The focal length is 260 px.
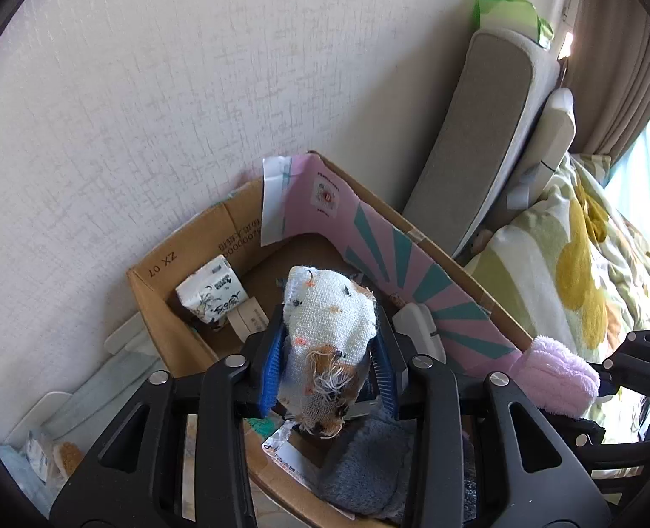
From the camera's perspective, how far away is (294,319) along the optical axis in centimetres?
10.9

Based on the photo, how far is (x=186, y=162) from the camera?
0.159 meters

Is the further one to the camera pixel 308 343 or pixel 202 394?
pixel 308 343

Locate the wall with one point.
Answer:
(117, 114)

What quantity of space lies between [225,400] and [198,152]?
0.167 meters

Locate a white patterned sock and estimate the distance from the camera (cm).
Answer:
[330, 322], 10.5 cm

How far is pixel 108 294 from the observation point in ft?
0.553

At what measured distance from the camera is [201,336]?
0.234m

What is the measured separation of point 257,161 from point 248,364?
0.182 meters

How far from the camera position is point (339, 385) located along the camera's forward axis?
0.098 meters

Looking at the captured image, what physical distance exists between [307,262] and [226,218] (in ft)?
0.316

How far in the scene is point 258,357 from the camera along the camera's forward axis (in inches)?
3.30

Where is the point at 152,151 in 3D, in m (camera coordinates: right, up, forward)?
(-0.114, 0.074, 0.133)

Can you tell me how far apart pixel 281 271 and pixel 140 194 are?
157 mm

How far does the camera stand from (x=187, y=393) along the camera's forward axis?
6.7 centimetres

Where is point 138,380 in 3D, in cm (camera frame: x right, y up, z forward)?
(-18.5, -11.6, 19.2)

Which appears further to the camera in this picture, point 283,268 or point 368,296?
point 283,268

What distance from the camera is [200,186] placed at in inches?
7.25

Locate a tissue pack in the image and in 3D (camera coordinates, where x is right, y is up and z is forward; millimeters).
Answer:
(211, 295), at (-98, -27, 211)

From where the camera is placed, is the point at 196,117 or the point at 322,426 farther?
the point at 196,117
